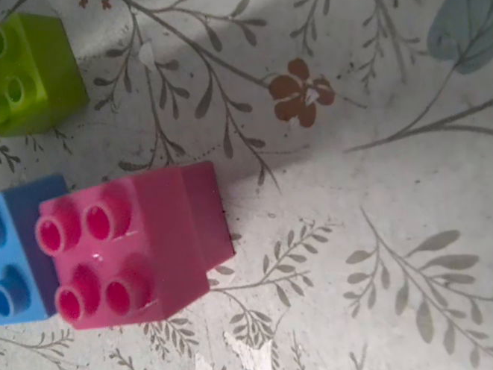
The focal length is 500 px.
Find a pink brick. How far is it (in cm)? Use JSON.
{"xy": [135, 238], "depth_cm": 11.6}
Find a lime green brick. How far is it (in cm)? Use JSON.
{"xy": [20, 67], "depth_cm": 17.5}
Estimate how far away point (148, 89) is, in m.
0.174
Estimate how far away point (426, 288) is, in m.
0.141
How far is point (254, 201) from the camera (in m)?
0.162
